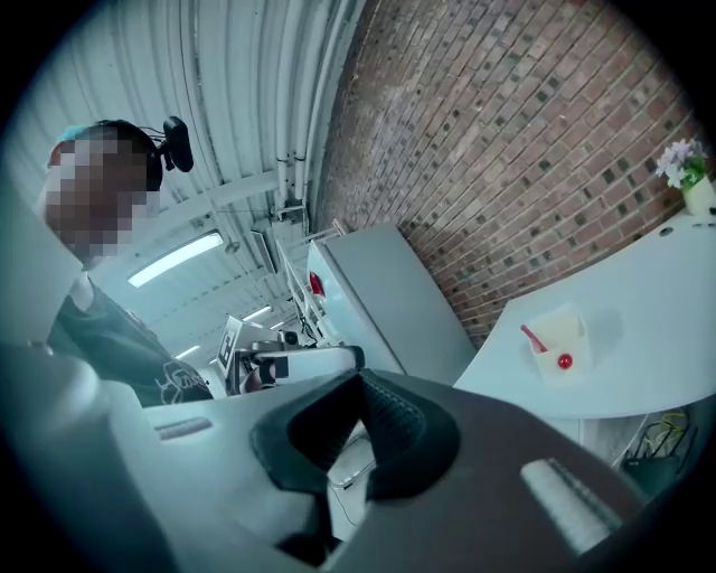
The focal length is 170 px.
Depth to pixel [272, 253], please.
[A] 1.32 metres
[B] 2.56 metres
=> [B]
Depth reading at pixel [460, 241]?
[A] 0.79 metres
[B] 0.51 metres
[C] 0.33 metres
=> [A]
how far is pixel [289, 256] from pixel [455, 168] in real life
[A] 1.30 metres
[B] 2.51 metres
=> [A]
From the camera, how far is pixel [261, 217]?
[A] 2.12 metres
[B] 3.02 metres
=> [A]
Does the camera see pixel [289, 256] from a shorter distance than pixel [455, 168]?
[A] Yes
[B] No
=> [B]
